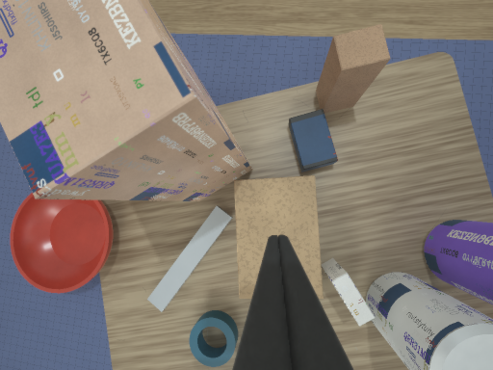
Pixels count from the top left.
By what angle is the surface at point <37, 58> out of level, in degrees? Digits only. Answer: 0
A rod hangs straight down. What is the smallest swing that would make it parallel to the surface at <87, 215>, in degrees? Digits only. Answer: 90
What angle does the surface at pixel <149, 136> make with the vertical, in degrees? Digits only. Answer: 0
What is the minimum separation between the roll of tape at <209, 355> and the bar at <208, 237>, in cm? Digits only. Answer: 3.8
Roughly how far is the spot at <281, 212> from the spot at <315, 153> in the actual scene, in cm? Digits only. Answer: 7.1
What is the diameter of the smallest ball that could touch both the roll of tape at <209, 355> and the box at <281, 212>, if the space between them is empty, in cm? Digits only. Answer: 3.8
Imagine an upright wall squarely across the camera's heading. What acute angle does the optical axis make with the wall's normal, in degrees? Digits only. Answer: 82
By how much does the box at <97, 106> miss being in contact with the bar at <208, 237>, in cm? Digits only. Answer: 1.6
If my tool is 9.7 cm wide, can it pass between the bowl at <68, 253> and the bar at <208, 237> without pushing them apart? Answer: no
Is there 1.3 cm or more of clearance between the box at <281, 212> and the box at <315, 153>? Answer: no
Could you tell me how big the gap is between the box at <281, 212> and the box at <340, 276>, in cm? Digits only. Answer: 0.5
